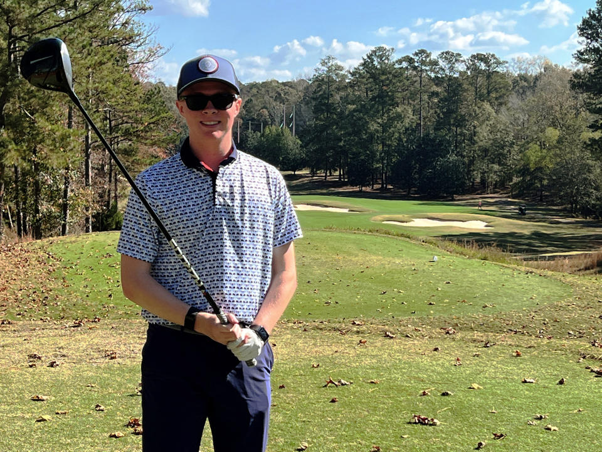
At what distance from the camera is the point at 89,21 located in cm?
2053

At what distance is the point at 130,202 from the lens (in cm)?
248

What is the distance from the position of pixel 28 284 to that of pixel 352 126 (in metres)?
63.5

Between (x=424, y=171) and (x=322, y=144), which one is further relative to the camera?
(x=322, y=144)

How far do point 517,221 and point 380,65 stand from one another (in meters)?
36.3

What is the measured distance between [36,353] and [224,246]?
5.88 metres

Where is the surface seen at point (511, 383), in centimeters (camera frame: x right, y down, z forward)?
(203, 152, 607)

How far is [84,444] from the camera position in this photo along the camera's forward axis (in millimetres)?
4312

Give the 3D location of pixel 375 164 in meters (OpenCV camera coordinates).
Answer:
(8.49, -6.93, 71.31)

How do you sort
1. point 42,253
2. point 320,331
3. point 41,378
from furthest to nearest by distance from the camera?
point 42,253
point 320,331
point 41,378

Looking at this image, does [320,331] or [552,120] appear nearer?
[320,331]

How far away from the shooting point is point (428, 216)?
41469 millimetres

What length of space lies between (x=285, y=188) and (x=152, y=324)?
0.79m

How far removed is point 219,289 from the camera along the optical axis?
8.09 feet

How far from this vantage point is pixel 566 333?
31.5 feet

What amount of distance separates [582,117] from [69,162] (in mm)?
46573

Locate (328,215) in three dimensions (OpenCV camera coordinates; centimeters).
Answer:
(173, -68, 3903)

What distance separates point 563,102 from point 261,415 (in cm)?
7206

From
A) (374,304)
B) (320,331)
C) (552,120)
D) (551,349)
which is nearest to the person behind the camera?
(551,349)

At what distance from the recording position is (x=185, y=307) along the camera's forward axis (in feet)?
7.72

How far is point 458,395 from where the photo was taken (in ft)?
18.1

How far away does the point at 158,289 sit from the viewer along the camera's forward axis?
241cm
